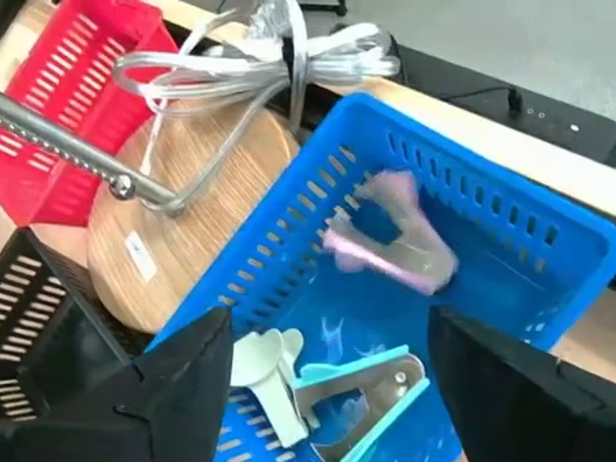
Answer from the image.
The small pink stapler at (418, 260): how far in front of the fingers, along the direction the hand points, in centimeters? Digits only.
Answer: 7.4
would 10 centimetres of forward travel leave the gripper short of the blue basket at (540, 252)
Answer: No.
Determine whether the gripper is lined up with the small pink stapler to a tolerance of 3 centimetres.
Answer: No.
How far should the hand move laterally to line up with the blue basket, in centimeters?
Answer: right: 7.6
